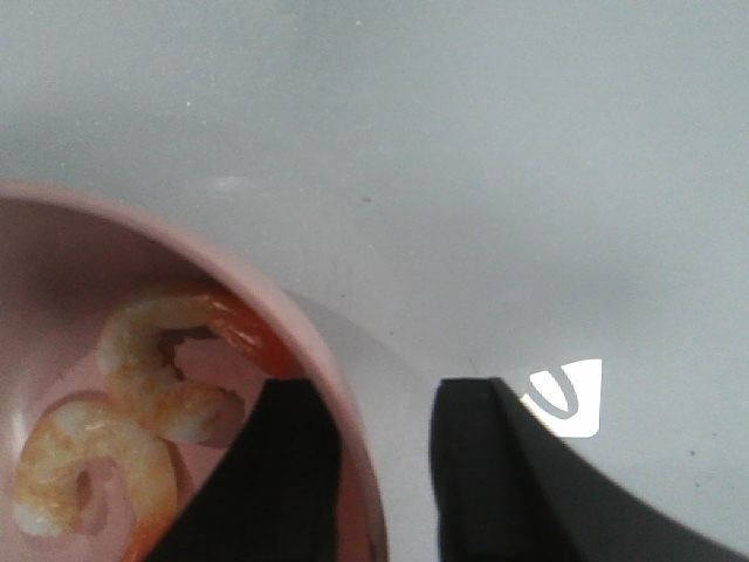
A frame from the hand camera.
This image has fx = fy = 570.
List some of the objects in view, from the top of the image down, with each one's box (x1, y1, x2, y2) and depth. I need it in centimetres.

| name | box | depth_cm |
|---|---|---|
| pink bowl | [0, 179, 387, 562] | 14.7 |
| orange shrimp | [97, 281, 297, 443] | 15.9 |
| orange shrimp | [13, 399, 178, 562] | 16.2 |

